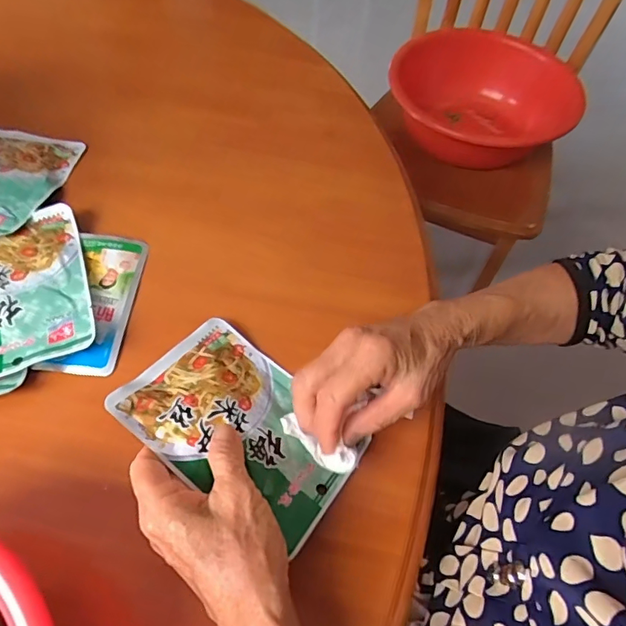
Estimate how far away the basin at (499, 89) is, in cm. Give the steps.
Endpoints: (389, 91), (585, 91)
Actual span ≈ 39.9 cm
Apparent span = 585 − 389 = 196 px
Focal length ≈ 470 px
Depth = focal length × actual span ÷ apparent span = 470 × 39.9 ÷ 196 = 95.7 cm
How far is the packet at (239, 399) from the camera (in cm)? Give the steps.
Endpoints: (156, 362), (330, 506)
Actual span ≈ 15.5 cm
Apparent span = √((330 − 156)² + (506 − 362)²) = 226 px
Depth = focal length × actual span ÷ apparent span = 470 × 15.5 ÷ 226 = 32.2 cm
